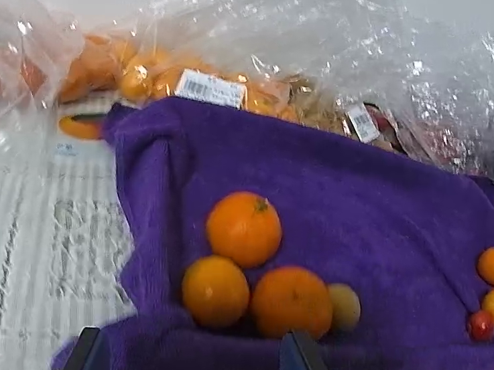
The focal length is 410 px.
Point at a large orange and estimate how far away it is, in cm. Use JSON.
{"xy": [244, 231], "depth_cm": 22.1}
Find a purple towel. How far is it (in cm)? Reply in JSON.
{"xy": [382, 223], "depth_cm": 31.4}
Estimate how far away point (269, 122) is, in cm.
31.8
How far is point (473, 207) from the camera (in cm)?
34.8
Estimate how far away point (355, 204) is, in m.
0.322
